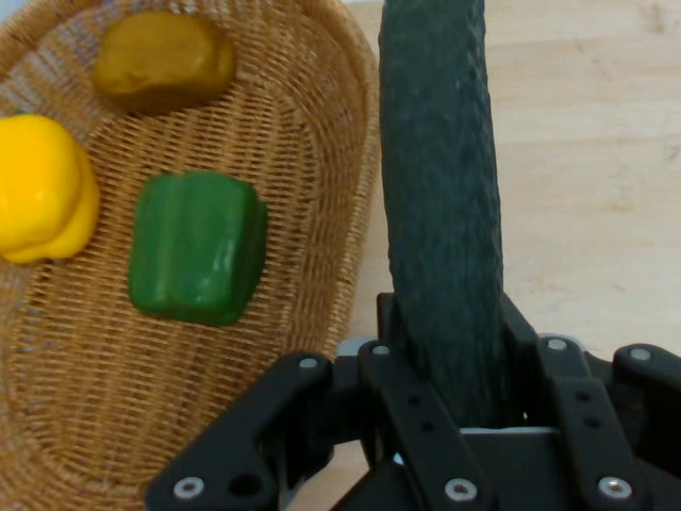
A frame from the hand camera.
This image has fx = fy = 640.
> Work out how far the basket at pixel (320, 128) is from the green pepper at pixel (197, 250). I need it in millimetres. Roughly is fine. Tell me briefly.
About 125 millimeters apart.
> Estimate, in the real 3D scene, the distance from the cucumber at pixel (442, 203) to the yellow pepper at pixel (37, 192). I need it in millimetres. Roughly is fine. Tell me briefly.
That's roughly 272 millimeters.
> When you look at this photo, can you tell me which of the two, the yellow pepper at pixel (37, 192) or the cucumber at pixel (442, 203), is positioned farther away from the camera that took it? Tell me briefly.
The yellow pepper, by depth.
